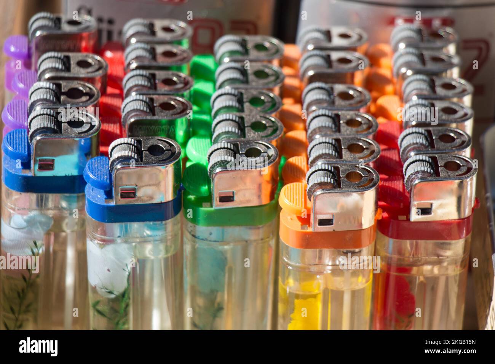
### Find the distance between the point at (x=151, y=97) and the camera.
Around 32.6 centimetres.

### Find the distance between the disposable lighter at (x=134, y=236) and the camera.
Around 30.9 centimetres.

### Find the distance between the transparent lighter body at (x=135, y=275) and the camera.
Around 31.4 centimetres.

### Find the distance between the serrated flint wheel at (x=417, y=169) and the camera.
Around 30.3 centimetres.

### Find the distance between the point at (x=30, y=144) and the camera.
Around 31.3 centimetres.

### Find the distance between the point at (x=317, y=306) and the camera.
Around 31.7 centimetres.

### How far does the camera sit from the point at (x=240, y=285)?
That's 32.1 centimetres.

### What's the distance between the point at (x=240, y=285) and the transparent lighter body at (x=135, y=275)?
Around 2.8 centimetres.

